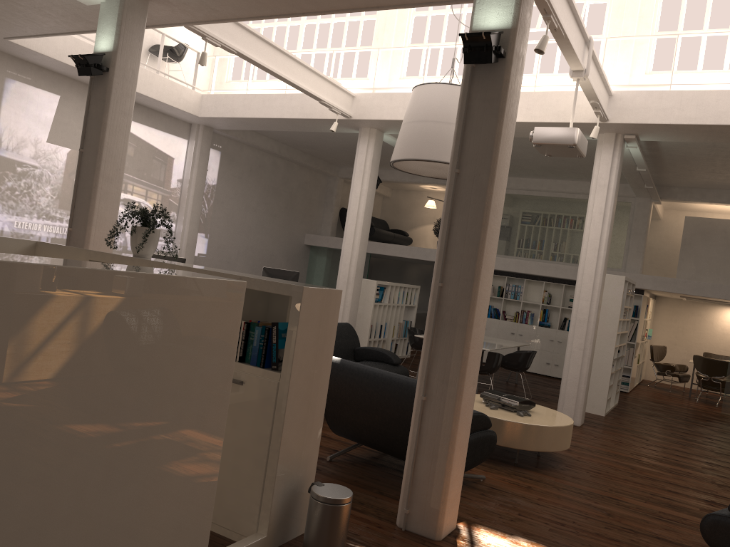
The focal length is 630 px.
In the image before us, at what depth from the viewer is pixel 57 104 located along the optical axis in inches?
484

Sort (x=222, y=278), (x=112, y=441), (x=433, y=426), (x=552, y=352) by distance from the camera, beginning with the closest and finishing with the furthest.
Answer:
(x=112, y=441) → (x=222, y=278) → (x=433, y=426) → (x=552, y=352)

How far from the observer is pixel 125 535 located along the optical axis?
131 inches

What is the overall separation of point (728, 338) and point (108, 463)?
19606 mm

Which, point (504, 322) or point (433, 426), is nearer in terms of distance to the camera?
point (433, 426)

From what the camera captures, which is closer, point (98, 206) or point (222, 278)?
point (222, 278)

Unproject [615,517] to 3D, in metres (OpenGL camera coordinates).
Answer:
(2.52, -2.45, -6.35)

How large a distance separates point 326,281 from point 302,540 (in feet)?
50.9

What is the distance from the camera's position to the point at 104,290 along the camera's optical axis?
9.86 ft

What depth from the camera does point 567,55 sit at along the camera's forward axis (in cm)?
766

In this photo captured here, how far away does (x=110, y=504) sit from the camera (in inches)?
126

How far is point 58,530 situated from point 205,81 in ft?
46.6

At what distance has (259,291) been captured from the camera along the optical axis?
5038mm

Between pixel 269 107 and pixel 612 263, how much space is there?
9770mm

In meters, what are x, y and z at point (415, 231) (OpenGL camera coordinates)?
(1.88, 1.56, -23.70)

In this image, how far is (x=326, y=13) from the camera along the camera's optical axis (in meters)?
7.35

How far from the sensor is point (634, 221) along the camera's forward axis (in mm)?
16393

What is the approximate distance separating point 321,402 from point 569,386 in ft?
23.1

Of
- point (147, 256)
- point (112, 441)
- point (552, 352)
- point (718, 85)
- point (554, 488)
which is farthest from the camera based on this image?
point (552, 352)

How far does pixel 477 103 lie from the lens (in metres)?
5.19

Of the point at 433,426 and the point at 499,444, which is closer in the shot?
the point at 433,426

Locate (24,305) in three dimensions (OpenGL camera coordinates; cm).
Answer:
(-143, -13, -266)

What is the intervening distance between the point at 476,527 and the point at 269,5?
238 inches
